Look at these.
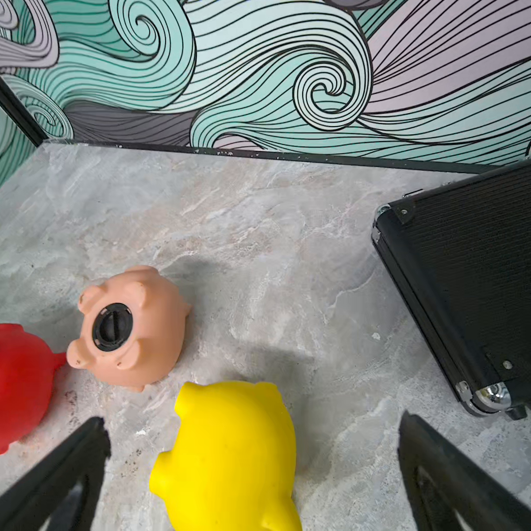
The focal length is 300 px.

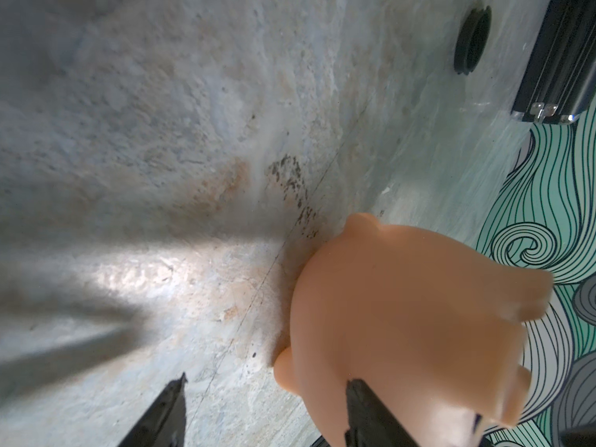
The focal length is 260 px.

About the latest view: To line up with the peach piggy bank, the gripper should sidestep right.
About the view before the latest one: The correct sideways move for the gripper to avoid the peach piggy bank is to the right.
